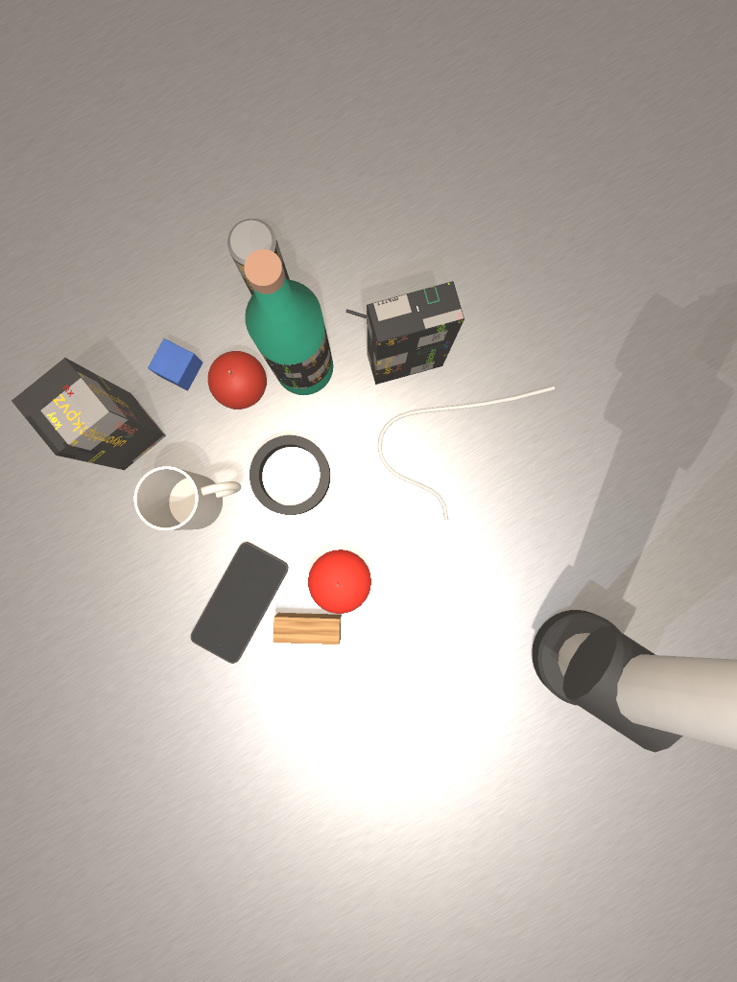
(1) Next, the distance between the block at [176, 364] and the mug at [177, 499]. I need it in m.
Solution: Approximately 0.167 m.
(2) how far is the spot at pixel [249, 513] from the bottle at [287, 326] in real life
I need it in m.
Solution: Approximately 0.289 m.
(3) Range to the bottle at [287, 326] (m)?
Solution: Approximately 0.556 m.
